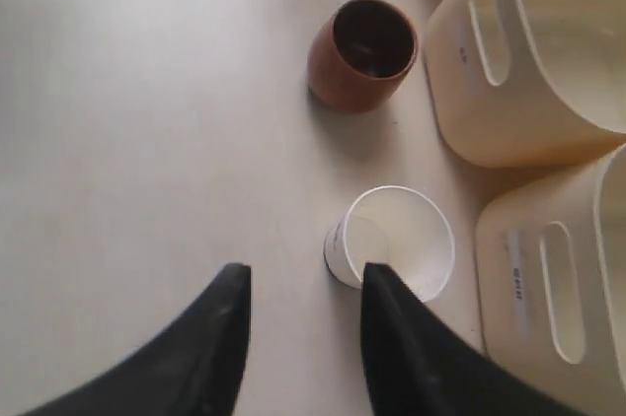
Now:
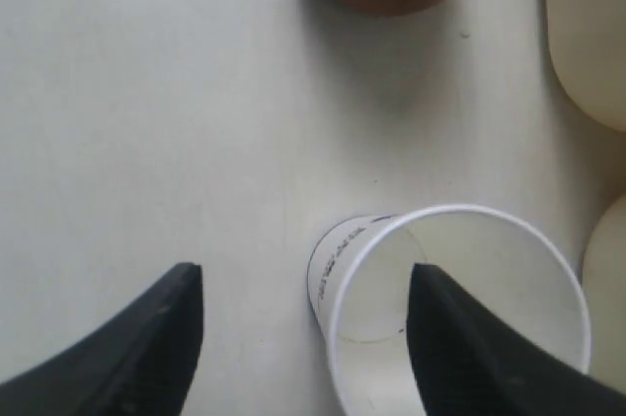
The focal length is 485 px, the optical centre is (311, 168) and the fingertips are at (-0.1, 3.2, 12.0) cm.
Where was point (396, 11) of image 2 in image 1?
[356, 111]
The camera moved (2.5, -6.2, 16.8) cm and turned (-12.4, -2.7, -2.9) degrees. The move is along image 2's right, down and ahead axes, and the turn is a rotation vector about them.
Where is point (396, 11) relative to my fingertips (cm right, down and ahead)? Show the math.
In image 1: (356, 111)
Lens distortion: small
Corrected for the turn = (356, 111) rotated by (12.4, 2.7, 2.9) degrees = (388, 3)
Disparity in x = 388 - 396 = -8 px, too small to triangulate
Depth by eye ≈ 18.7 cm
Right of the camera = (x - centre x) · depth / focal length = (396 - 311) · 18.7 / 485 = 3.3 cm
Down from the camera = (y - centre y) · depth / focal length = (11 - 168) · 18.7 / 485 = -6.1 cm
From the fingertips = (right, down, depth) - fingertips = (3.3, -6.1, 18.7) - (-0.1, 3.2, 12.0) = (3.4, -9.3, 6.7) cm
Is that point where the fingertips would close? no
